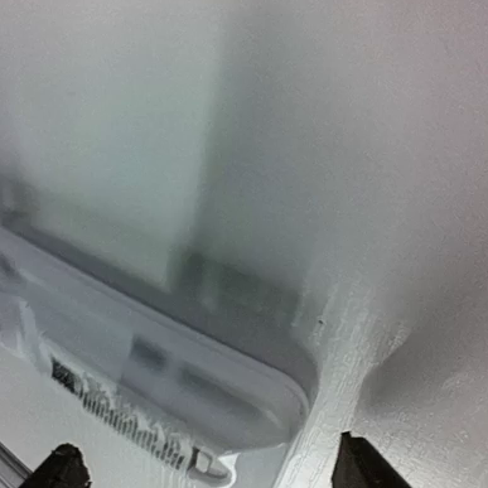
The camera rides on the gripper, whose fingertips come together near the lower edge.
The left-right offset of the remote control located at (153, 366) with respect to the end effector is 1.5 cm left.
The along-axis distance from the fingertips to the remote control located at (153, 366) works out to 2.4 cm.
